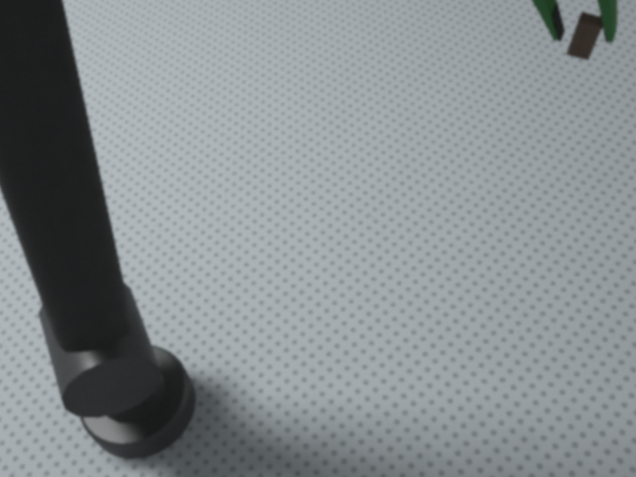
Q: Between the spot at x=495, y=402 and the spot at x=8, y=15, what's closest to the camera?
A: Of the two, the spot at x=495, y=402 and the spot at x=8, y=15, the one nearest the camera is the spot at x=8, y=15.
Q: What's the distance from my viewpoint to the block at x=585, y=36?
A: The depth at the block at x=585, y=36 is 628 mm.
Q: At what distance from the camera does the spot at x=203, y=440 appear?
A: The distance from the camera to the spot at x=203, y=440 comes out to 729 mm.
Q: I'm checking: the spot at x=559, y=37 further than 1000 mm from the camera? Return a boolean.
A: False
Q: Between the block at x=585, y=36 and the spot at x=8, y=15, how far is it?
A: Measured in 3D, the distance from the spot at x=8, y=15 to the block at x=585, y=36 is 452 mm.
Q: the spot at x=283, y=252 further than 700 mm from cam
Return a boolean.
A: True
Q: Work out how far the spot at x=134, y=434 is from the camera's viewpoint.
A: The camera sees the spot at x=134, y=434 at a depth of 703 mm.
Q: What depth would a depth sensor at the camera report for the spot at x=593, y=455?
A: The distance from the camera to the spot at x=593, y=455 comes out to 680 mm.
